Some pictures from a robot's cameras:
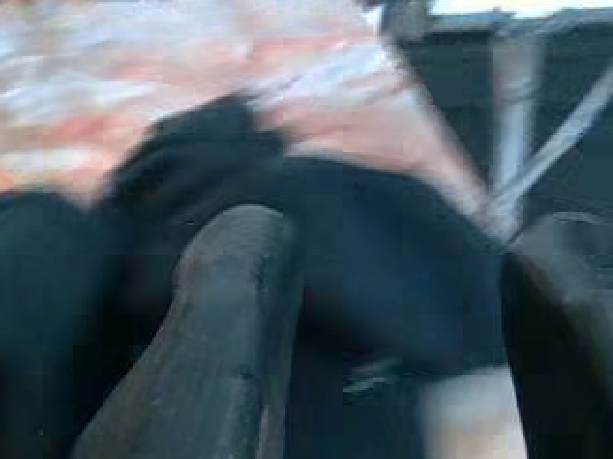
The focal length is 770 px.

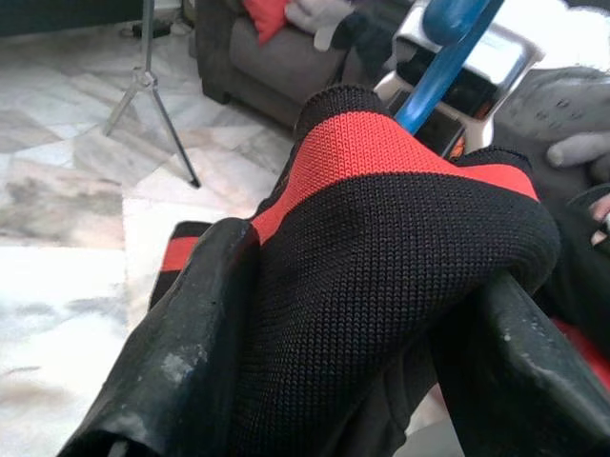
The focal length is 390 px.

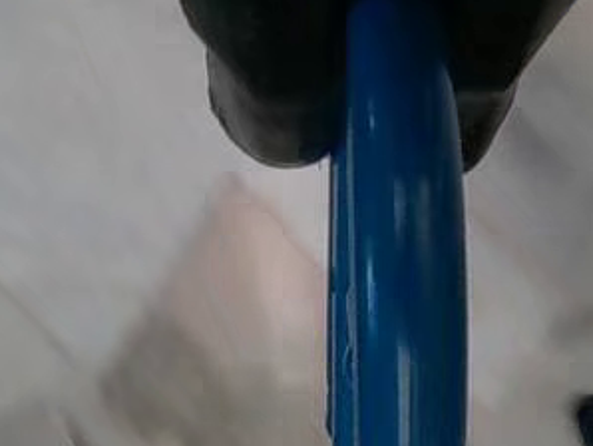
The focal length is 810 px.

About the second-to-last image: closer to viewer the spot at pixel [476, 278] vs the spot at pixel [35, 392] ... The spot at pixel [476, 278].
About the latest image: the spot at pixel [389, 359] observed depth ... 62mm.
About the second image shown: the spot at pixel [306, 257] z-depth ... 73mm.
